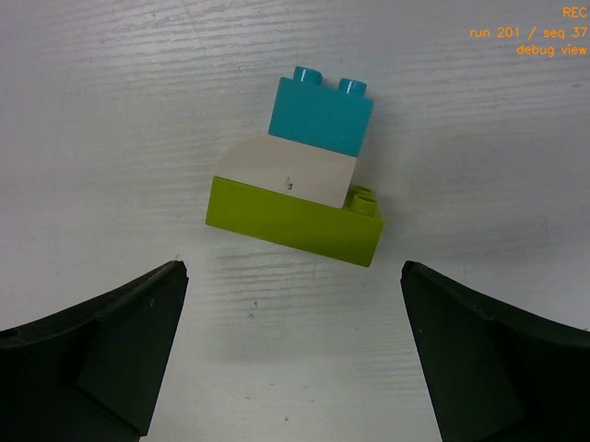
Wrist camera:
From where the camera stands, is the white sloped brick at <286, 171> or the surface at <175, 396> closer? The white sloped brick at <286, 171>.
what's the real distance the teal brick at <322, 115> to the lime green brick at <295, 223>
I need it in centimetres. Roughly 3.8 cm.
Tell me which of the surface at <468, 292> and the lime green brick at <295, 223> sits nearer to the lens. The surface at <468, 292>.
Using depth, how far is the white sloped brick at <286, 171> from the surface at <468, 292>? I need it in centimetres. Roughly 6.8 cm.
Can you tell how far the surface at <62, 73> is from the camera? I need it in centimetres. Roughly 15.4 cm.
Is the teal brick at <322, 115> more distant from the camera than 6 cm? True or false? True.
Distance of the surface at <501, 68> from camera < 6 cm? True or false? False.
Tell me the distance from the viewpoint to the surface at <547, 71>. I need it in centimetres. Roughly 13.4 cm.
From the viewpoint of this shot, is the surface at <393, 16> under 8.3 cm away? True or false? False.
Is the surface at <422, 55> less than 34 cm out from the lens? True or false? True.
